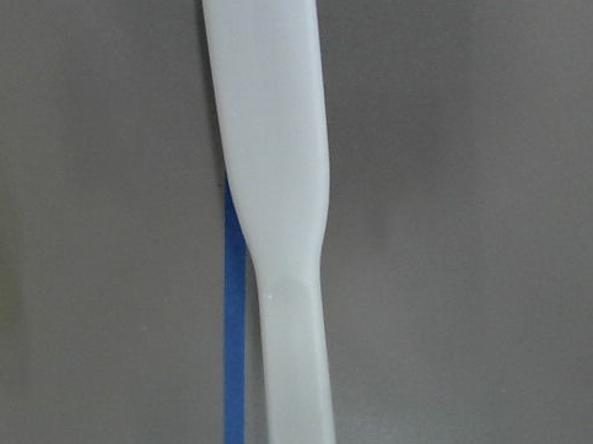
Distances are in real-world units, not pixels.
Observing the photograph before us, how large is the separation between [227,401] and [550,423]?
6.13 inches

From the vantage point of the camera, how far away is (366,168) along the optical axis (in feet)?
0.837

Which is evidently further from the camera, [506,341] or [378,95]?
[506,341]

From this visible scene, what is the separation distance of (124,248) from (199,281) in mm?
39

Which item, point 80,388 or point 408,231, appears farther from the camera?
point 80,388

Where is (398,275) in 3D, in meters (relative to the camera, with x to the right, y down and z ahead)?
(0.047, 0.025, 0.265)

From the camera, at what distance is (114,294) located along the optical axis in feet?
0.889

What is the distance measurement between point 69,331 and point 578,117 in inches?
10.03

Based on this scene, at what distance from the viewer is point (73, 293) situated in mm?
271

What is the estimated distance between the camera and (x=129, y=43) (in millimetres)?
247

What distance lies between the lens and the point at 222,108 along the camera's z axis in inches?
8.27

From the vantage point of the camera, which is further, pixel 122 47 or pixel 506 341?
pixel 506 341

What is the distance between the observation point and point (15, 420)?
0.286 m

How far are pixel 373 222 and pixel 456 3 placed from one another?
0.101 metres

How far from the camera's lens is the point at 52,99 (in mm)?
253

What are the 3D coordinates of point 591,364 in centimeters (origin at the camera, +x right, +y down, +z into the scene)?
(13.8, 6.7, 27.1)

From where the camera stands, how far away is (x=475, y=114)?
249mm

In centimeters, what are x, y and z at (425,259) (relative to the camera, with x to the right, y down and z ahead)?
(5.9, 1.7, 26.3)

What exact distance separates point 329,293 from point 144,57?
13.7cm

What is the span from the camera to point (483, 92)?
0.247m

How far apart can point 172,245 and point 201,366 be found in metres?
0.061
